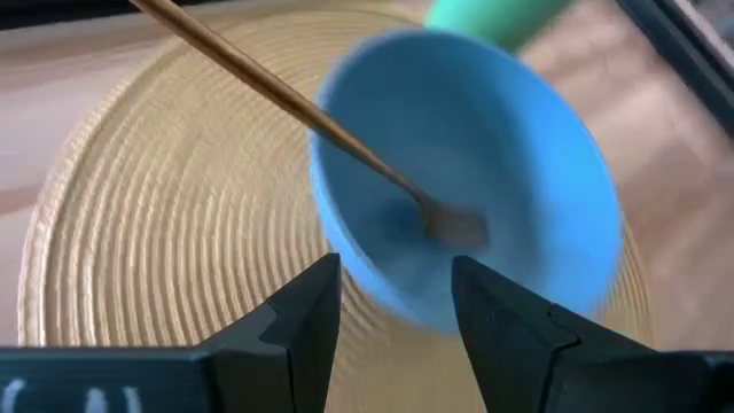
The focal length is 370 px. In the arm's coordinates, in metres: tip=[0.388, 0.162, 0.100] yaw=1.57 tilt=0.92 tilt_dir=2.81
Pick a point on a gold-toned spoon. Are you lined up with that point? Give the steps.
Gold-toned spoon: pixel (454, 225)
Going straight down, the gripper lands at: (381, 289)
Offset right in the image ~ 0.065 m
Offset up in the image ~ 0.055 m
Image right, in the arm's axes = (cos(yaw), sin(yaw)) = (cos(1.57), sin(1.57)) = (0.001, 1.000)
Image up, in the arm's axes = (-sin(yaw), cos(yaw)) = (-1.000, 0.001)
Move = offset right * image right + offset up * image up = 0.065 * (0.001, 1.000) + 0.055 * (-1.000, 0.001) = (-0.055, 0.065) m
New position = tip + move = (0.388, 0.162) + (-0.055, 0.065) = (0.333, 0.227) m
Distance to move = sqrt((-0.055)**2 + 0.065**2) = 0.085 m
Lined up (within 0.02 m)? 0.085 >= 0.02, so no
